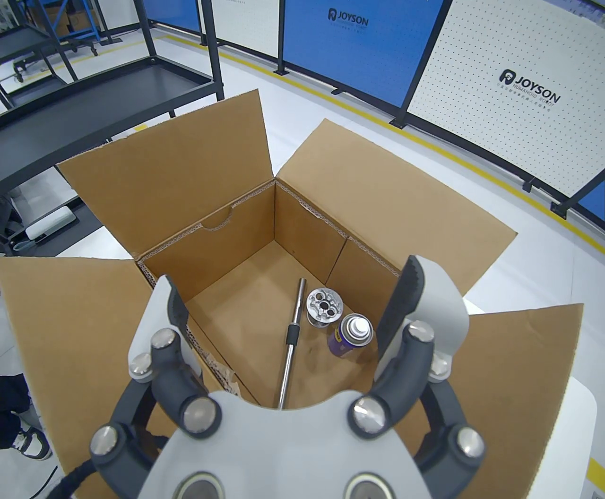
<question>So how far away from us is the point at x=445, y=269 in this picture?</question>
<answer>Roughly 26.5 cm from the viewpoint.</answer>
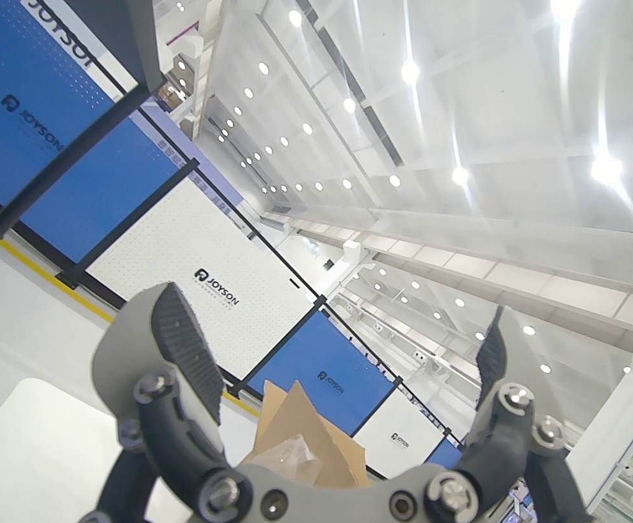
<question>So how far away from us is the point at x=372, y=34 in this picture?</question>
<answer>Roughly 766.5 cm from the viewpoint.</answer>
